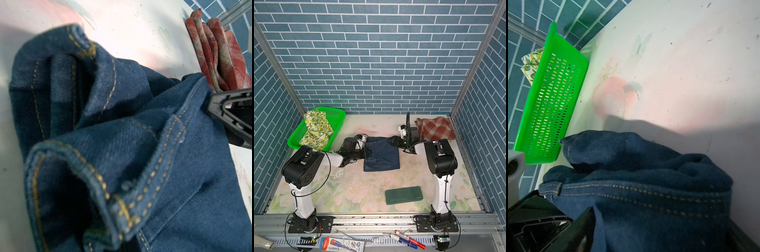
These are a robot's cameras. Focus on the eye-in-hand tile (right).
Q: side-to-side offset of the basket at pixel <549, 98> from fingertips
A: 240 mm to the left
Q: Would moving the gripper 200 mm in its pointing direction leave it still before the basket at pixel <549, 98>?
A: Yes
